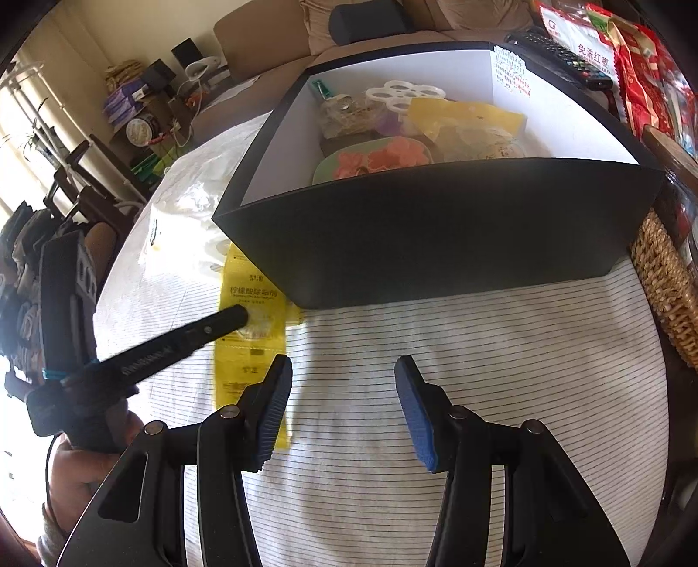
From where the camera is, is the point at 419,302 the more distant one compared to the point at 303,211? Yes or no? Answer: Yes
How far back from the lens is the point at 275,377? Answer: 106 millimetres
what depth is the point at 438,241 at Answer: 139 millimetres
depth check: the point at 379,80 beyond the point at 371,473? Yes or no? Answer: Yes
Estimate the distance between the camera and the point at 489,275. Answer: 165 millimetres
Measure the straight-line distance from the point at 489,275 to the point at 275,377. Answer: 149 millimetres
